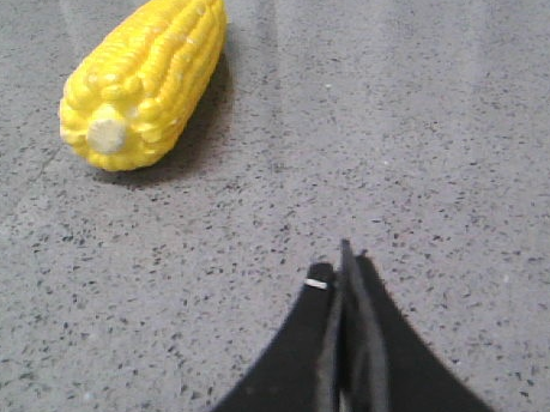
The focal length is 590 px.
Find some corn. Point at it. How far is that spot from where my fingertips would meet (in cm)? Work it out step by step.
Where the fingertips would meet: at (348, 306), depth ≈ 11.7 cm
Corn: at (146, 74), depth ≈ 23.4 cm
Ahead = object depth − fingertip depth = 23.4 − 11.7 = 11.7 cm
Right of the fingertips ≈ -7.7 cm
Down from the fingertips ≈ -5.9 cm
Total distance = √(ahead² + right² + down²) = √(11.7² + (-7.7)² + (-5.9)²) = 15.2 cm
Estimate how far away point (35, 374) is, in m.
0.171
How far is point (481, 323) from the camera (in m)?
0.184
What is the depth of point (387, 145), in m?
0.272
